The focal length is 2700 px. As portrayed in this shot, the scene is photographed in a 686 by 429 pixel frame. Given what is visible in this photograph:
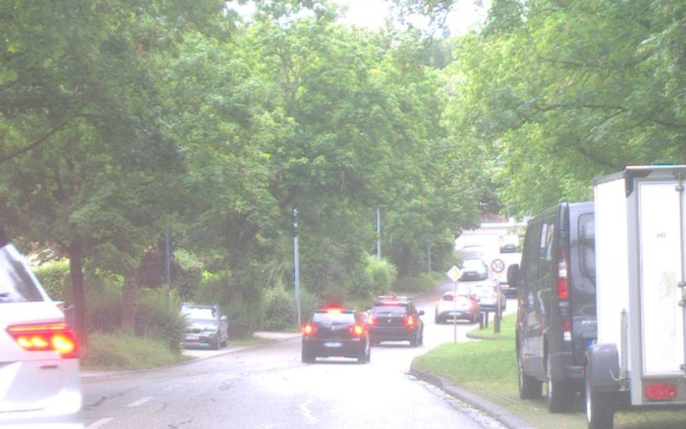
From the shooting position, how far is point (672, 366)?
20.3 meters

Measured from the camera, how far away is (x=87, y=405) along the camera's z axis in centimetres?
1184

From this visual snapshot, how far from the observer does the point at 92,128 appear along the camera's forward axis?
58.3 meters

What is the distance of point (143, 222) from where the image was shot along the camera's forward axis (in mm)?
73652

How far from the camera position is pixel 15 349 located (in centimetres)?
1165

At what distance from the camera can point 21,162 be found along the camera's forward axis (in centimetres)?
5595

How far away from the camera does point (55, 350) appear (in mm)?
11805
